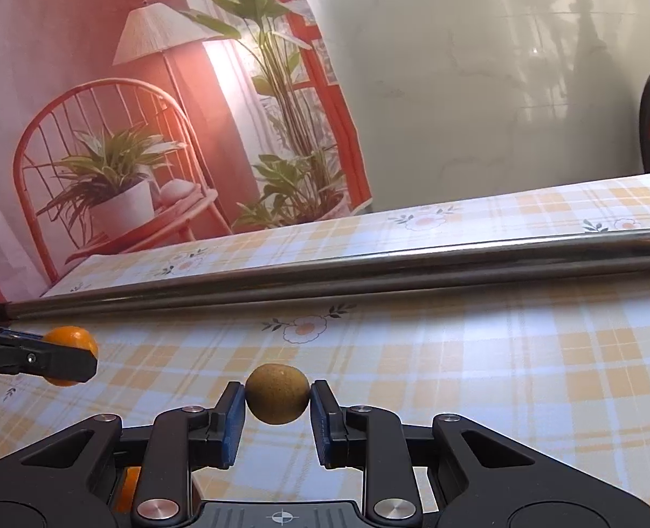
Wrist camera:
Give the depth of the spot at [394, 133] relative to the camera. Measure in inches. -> 49.1 in
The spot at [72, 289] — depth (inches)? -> 19.9 in
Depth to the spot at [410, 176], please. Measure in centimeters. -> 130.2 cm
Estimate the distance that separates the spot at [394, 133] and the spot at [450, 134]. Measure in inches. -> 7.1 in
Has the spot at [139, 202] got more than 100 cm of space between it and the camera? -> no
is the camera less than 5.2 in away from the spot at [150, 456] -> yes
